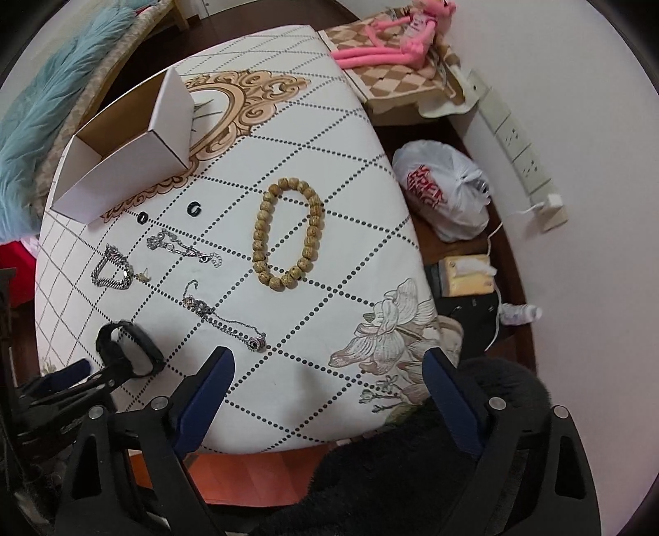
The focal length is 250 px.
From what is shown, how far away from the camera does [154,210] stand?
0.207 meters

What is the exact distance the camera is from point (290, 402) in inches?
6.87

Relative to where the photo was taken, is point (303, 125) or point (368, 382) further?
point (303, 125)

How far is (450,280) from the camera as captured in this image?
1.778ft

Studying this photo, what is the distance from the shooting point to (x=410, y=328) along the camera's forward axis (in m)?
0.179

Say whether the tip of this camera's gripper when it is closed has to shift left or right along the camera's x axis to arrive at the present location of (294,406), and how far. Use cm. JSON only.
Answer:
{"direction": "left", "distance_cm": 2.6}

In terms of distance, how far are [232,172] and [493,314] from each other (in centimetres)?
66.2

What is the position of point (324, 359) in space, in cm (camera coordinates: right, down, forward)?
(-0.2, 5.8, 17.9)

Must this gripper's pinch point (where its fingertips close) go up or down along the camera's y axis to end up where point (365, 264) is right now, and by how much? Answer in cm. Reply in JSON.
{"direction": "up", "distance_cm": 4.8}

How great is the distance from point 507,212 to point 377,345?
59.4cm

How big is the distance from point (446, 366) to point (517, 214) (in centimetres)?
61.4

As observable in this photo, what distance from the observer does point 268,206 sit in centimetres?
19.6

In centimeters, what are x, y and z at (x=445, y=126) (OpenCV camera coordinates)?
(37.1, -48.6, 63.4)

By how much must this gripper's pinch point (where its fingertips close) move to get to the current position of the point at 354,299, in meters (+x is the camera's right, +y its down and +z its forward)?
(0.019, -0.022, 0.056)

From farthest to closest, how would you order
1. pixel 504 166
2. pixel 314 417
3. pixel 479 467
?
pixel 504 166 > pixel 314 417 > pixel 479 467

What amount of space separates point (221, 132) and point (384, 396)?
0.292m

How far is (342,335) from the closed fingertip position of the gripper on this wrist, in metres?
0.054

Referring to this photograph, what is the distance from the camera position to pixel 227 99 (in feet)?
0.750

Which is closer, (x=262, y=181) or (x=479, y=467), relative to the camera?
(x=479, y=467)

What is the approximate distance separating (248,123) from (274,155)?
0.060 metres

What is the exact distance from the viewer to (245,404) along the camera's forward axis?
0.574 feet

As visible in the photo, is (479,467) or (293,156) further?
(293,156)

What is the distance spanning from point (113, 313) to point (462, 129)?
34.22 inches

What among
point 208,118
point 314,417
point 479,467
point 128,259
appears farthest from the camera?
point 208,118

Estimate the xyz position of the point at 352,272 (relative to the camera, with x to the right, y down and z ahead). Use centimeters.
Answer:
(1.8, -0.5, 18.9)

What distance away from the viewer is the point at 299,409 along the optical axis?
17.3 cm

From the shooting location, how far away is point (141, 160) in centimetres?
17.1
